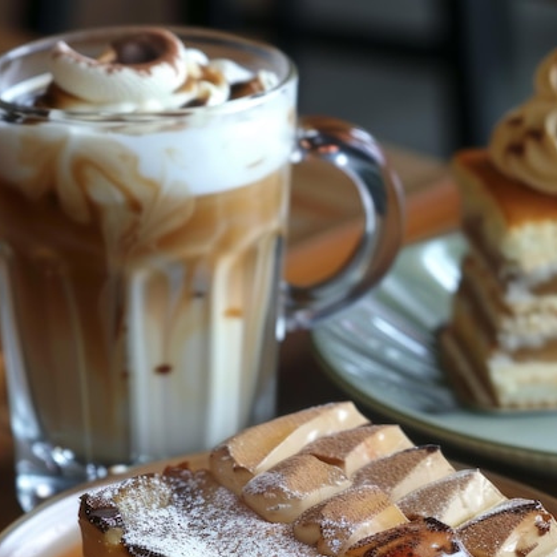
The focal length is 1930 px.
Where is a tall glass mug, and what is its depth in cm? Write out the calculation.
Location: (152, 242)
Endpoints: (104, 473), (200, 31)
Size in the image = sqrt((200 - 104)^2 + (473 - 31)^2) = 452 px
True size: about 12.8 cm
Distance = focal length * true size / size in the image = 1930 * 12.8 / 452 = 54.7 cm
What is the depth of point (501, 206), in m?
0.64
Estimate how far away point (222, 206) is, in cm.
53.7
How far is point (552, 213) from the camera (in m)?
0.63
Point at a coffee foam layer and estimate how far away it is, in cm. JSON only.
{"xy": [145, 146], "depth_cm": 51.5}
